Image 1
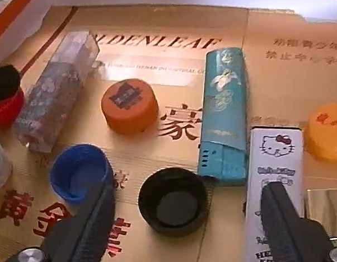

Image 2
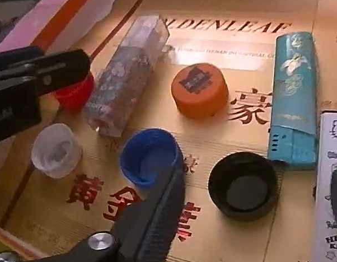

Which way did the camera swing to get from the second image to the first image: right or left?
right
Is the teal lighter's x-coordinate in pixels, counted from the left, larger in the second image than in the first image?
yes
